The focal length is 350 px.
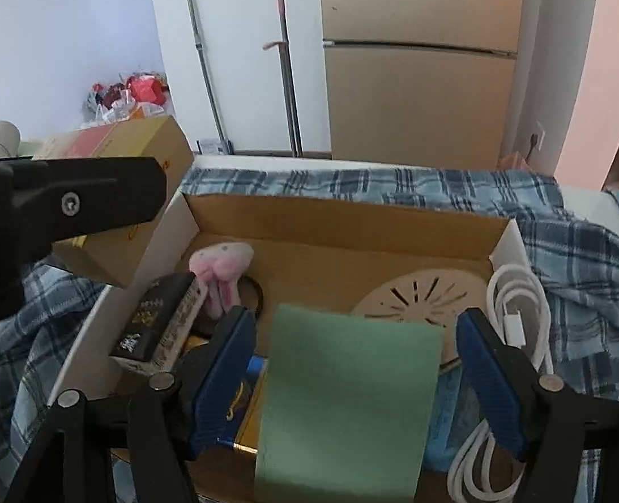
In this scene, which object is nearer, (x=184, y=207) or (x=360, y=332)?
(x=360, y=332)

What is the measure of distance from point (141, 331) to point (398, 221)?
17.2 centimetres

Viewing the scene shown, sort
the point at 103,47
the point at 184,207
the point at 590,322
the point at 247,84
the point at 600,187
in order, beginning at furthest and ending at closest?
the point at 103,47, the point at 247,84, the point at 600,187, the point at 184,207, the point at 590,322

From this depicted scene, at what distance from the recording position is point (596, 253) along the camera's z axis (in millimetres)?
189

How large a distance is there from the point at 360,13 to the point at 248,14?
29.06 inches

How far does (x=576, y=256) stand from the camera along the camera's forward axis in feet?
0.660

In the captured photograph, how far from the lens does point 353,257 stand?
24.2cm

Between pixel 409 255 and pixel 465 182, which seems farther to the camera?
pixel 465 182

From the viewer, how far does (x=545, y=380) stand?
0.068 meters

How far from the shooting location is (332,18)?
74.8cm

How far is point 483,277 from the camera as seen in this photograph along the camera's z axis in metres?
0.216

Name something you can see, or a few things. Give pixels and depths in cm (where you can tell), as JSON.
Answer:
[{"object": "flat green pouch", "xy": [348, 403], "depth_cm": 11.5}, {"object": "pink plush toy", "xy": [220, 268], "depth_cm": 21.2}, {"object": "blue plaid shirt", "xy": [608, 268], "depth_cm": 17.6}, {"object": "white cable", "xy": [515, 324]}, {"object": "round beige disc", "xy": [419, 292], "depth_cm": 18.4}, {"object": "black pack", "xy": [156, 318], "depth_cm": 17.6}]

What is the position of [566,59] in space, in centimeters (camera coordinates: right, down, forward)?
(82.2, -61.4, 77.0)

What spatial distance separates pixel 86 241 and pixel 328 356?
8.5 cm

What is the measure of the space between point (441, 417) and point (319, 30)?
4.717 feet

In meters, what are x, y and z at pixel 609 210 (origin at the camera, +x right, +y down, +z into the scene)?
(0.297, -0.034, 0.251)

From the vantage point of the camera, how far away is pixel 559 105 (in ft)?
2.867

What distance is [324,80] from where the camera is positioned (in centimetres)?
136.0
